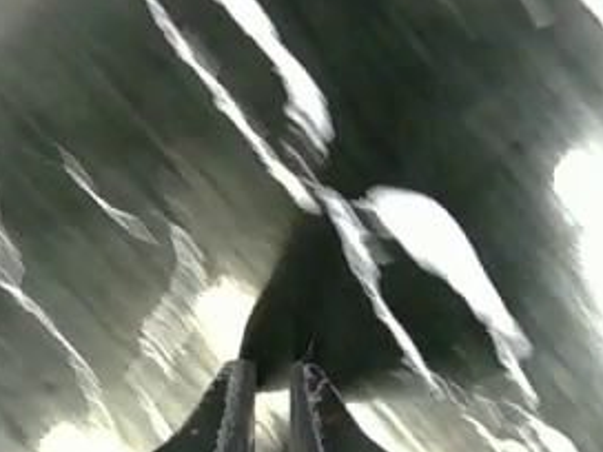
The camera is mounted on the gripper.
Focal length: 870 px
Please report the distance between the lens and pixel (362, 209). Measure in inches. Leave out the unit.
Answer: 5.5
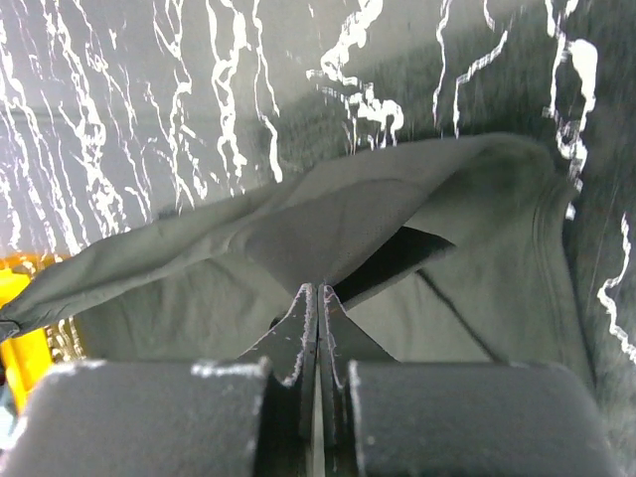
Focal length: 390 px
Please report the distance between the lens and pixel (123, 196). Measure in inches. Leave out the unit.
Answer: 16.3
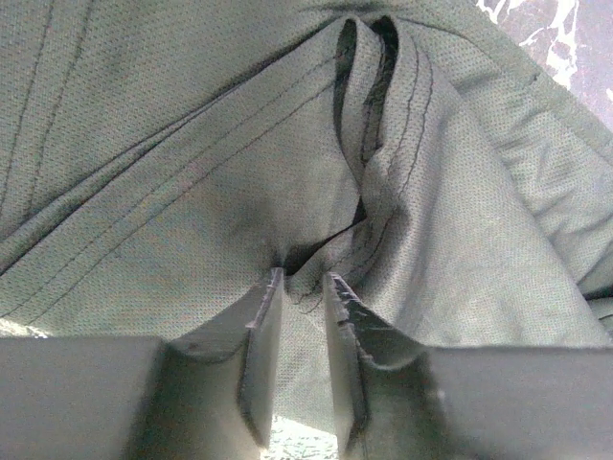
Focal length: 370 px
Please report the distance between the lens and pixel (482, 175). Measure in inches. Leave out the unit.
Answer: 5.7
